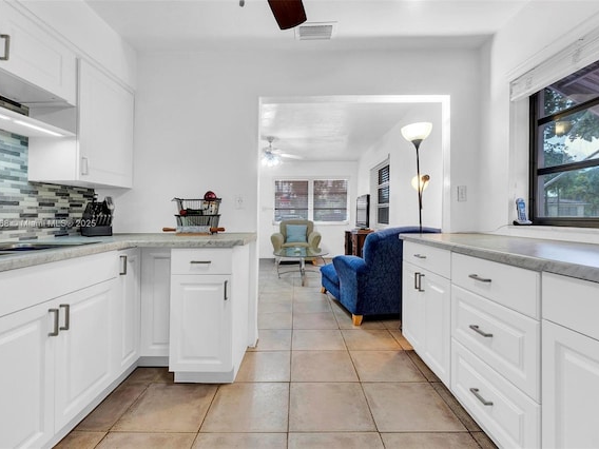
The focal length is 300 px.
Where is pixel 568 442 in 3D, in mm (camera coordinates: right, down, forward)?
(789, 638, 881)

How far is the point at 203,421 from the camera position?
147 centimetres

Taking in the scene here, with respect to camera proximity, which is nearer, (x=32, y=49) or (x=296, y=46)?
(x=32, y=49)

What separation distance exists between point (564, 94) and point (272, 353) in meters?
2.53

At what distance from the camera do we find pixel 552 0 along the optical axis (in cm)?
171

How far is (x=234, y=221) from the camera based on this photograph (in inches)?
92.1

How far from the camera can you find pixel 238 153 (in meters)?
2.33

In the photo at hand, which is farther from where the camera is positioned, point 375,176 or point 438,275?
point 375,176

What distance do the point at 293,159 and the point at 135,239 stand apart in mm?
5414

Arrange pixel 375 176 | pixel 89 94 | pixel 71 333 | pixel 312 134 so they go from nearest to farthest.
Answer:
1. pixel 71 333
2. pixel 89 94
3. pixel 312 134
4. pixel 375 176

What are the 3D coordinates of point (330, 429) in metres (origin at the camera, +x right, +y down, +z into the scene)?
(0.15, 0.98, 1.43)

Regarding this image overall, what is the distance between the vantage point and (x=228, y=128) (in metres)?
2.34

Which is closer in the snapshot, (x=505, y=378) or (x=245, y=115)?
(x=505, y=378)

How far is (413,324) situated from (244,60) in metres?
2.32

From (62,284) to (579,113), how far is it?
109 inches

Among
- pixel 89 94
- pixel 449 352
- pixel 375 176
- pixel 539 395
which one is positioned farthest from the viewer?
pixel 375 176

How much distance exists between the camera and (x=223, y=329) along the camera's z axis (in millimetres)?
1734

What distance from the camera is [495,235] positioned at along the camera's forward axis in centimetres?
212

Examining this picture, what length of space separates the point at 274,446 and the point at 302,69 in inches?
95.5

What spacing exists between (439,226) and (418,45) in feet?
5.78

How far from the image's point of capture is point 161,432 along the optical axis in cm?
140

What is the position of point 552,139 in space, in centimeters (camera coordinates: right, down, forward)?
(162, -55, 193)

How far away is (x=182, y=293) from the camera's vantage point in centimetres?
173
